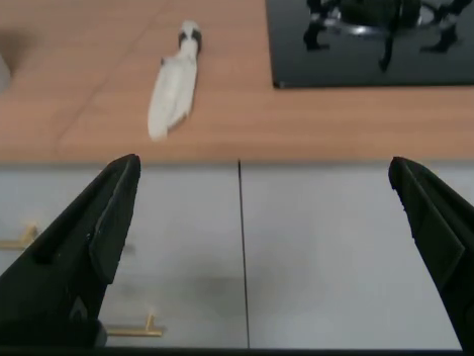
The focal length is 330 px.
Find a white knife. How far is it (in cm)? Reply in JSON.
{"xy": [171, 101], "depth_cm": 29.3}
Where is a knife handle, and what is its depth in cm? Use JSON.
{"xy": [189, 32], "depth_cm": 37.8}
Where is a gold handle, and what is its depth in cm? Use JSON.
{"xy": [3, 246], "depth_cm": 41.1}
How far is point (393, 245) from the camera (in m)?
0.405
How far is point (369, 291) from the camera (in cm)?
49.8
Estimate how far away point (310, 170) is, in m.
0.313
